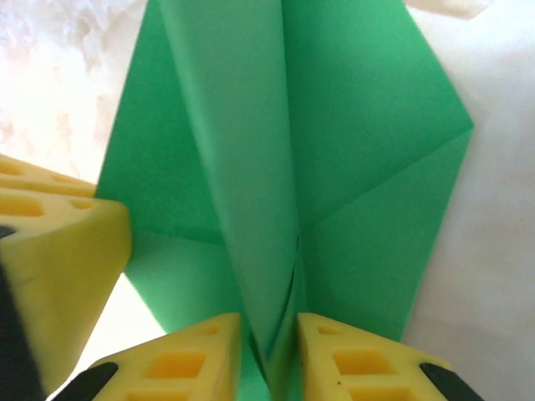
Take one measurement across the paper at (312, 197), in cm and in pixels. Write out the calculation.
Actual size ≈ 8.7 cm
Edges: (110, 142), (436, 232)
Apparent size = √((436 − 110)² + (232 − 142)²) = 338 px
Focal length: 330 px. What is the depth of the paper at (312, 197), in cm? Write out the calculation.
Depth = focal length × actual size ÷ apparent size = 330 × 8.7 ÷ 338 = 8.5 cm
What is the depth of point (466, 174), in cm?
7.6
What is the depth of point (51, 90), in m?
0.183
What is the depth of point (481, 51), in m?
0.073
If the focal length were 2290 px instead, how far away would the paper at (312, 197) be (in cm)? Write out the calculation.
Depth = focal length × actual size ÷ apparent size = 2290 × 8.7 ÷ 338 = 58.9 cm
